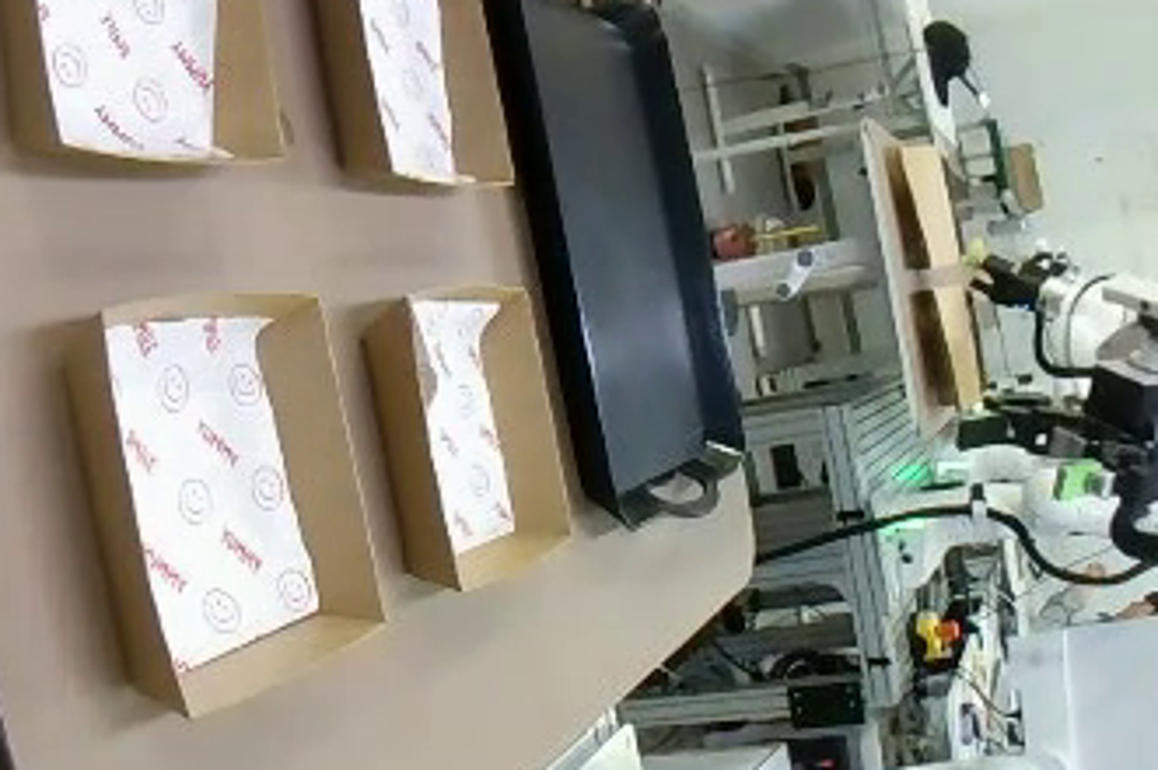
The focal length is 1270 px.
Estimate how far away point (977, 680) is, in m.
2.712
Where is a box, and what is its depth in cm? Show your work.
Location: (292, 344)
Endpoints: (186, 300), (264, 688)
Apparent size = sqrt((264 - 186)**2 + (688 - 300)**2) = 396 px
Physical size ~ 15.5 cm
Distance from the camera = focal length * physical size / apparent size = 1270 * 15.5 / 396 = 49.7 cm
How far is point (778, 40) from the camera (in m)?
3.935
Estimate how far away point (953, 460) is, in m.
2.774
